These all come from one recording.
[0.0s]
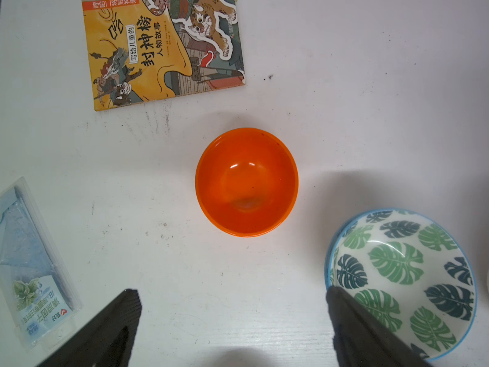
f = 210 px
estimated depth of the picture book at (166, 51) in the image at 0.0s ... 0.299 metres.
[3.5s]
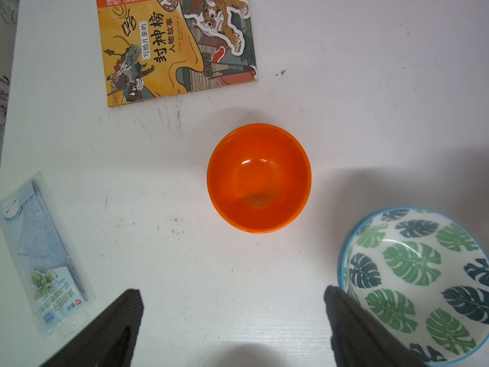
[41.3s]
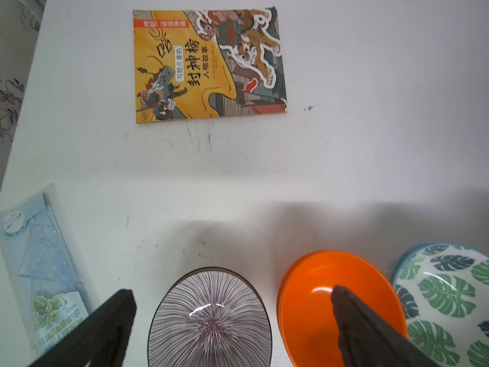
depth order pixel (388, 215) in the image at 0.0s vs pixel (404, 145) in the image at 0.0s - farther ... Pixel (404, 145) in the image at 0.0s.
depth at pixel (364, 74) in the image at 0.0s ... 0.293 metres.
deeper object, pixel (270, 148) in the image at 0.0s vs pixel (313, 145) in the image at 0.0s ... Pixel (313, 145) in the image at 0.0s.
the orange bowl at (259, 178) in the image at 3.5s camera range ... 0.268 metres.
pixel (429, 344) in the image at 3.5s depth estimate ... 0.192 metres.
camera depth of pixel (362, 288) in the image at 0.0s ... 0.236 metres.
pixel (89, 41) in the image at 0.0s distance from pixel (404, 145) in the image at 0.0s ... 0.471 metres.
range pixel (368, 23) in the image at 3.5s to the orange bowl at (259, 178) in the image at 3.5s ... 0.255 metres.
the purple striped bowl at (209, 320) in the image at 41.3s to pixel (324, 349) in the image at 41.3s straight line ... 0.125 metres.
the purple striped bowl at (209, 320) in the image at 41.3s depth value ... 0.231 metres.
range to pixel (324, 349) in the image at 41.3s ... 0.224 metres.
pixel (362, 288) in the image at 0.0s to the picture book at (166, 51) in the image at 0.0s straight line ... 0.388 metres.
